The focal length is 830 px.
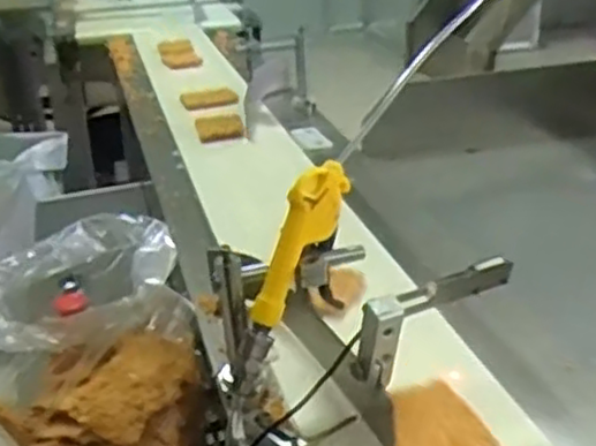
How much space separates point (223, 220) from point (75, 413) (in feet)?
1.121

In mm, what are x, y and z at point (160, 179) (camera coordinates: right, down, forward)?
(-181, -58, 1093)

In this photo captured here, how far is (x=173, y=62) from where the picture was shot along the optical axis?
163.0cm

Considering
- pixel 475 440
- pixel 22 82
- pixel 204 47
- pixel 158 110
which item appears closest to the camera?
pixel 475 440

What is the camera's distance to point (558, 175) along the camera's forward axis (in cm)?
107.7

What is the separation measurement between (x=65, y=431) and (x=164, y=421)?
0.276 ft

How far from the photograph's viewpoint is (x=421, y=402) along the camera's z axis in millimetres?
613

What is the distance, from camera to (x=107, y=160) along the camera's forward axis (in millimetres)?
2323

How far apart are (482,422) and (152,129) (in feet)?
2.775

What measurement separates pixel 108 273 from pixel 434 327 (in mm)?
319

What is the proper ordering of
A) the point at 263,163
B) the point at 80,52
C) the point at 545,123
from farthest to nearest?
the point at 80,52 > the point at 545,123 > the point at 263,163

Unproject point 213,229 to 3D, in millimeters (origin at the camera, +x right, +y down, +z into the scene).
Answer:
(-96, 8, 947)

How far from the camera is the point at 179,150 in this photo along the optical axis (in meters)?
1.192

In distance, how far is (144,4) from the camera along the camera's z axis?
2242 mm

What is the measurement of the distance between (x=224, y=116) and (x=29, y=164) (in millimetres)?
701

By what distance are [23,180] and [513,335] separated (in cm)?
141.5

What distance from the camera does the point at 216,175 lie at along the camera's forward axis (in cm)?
111.2

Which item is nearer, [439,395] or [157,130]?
[439,395]

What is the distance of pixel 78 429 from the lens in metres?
0.692

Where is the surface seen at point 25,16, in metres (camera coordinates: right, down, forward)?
(-0.851, -0.645, 2.607)

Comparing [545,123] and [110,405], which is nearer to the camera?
[110,405]

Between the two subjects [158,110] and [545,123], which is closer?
[545,123]

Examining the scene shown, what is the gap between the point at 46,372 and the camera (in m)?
0.715
